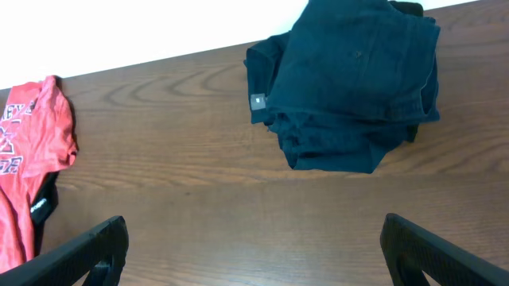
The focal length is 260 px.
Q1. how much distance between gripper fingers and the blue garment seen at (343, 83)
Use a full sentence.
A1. The blue garment seen at (343, 83) is located 38.2cm from the end effector's fingertips.

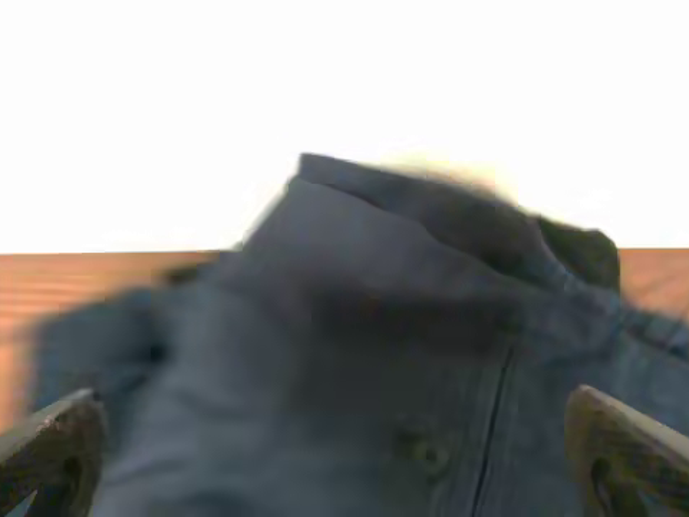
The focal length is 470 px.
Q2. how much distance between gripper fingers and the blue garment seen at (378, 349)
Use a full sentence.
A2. The blue garment seen at (378, 349) is located 12.9cm from the end effector's fingertips.

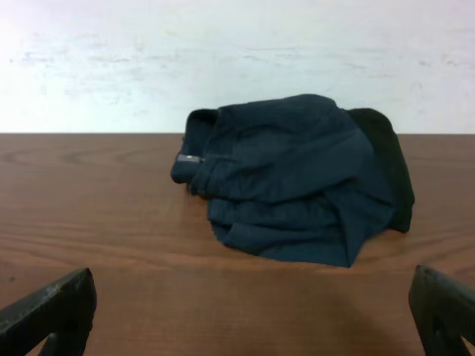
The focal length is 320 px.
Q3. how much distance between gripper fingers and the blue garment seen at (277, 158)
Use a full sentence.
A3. The blue garment seen at (277, 158) is located 31.9cm from the end effector's fingertips.

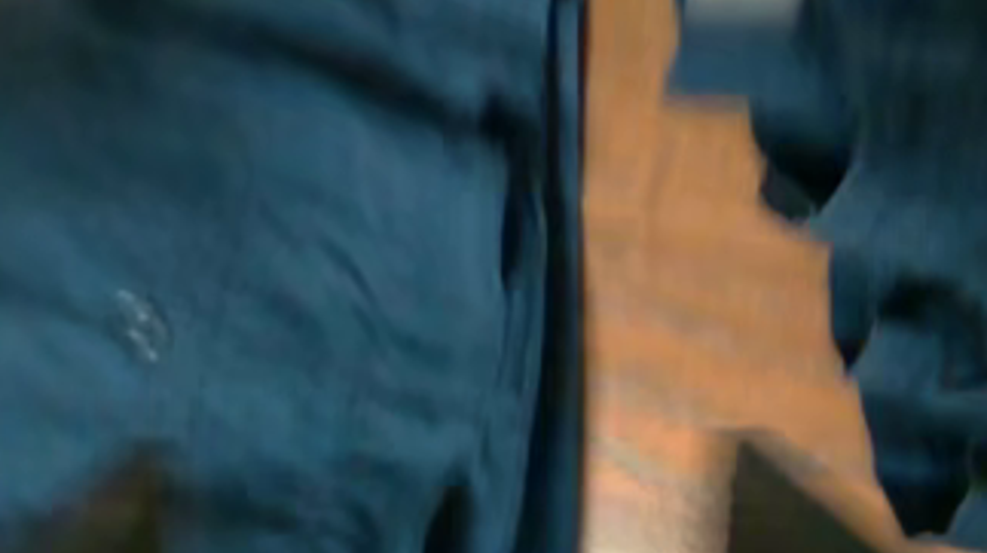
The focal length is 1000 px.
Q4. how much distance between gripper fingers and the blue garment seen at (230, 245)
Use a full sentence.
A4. The blue garment seen at (230, 245) is located 23.6cm from the end effector's fingertips.

